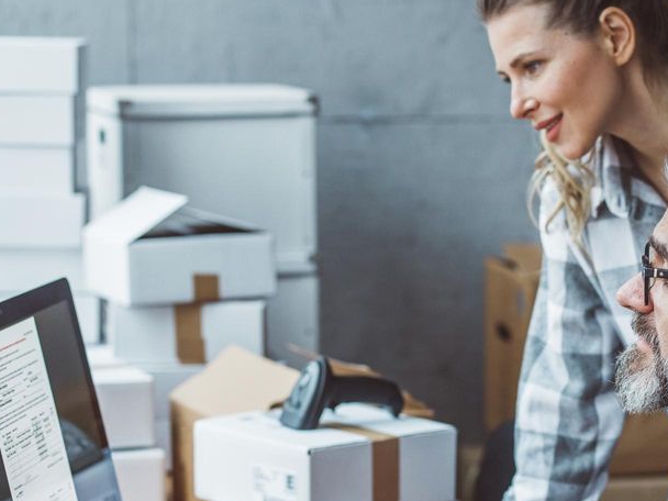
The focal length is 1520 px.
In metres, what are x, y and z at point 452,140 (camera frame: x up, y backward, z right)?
(0.26, -3.59, 0.28)

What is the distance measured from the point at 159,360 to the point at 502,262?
1.19 metres

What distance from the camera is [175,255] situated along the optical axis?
2521 millimetres

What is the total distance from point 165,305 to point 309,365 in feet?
1.86

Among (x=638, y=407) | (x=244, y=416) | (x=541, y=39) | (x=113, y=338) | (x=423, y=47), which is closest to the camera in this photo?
(x=638, y=407)

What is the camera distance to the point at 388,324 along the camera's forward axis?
145 inches

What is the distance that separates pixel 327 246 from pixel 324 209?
0.09 meters

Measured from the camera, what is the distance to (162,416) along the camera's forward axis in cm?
249

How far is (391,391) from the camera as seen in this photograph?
214 cm

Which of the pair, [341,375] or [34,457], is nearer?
[34,457]

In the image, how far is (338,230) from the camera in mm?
3588

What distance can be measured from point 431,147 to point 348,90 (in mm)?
243

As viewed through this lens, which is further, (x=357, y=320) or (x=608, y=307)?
(x=357, y=320)

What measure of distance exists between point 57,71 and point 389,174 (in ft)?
3.36

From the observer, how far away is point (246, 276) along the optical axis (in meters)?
2.58

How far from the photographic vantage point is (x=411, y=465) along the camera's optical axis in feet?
6.72

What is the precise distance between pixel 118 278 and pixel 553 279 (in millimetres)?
886

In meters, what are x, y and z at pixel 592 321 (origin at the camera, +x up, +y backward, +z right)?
(-0.09, -1.92, 0.33)

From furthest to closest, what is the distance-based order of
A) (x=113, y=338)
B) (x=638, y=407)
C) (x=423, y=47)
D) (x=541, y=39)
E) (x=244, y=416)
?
(x=423, y=47), (x=113, y=338), (x=244, y=416), (x=541, y=39), (x=638, y=407)

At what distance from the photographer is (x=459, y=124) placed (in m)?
3.59

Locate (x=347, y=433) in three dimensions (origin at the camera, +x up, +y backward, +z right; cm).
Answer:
(-24, -203, 2)

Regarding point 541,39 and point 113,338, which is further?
point 113,338

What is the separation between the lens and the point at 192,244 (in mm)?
2525
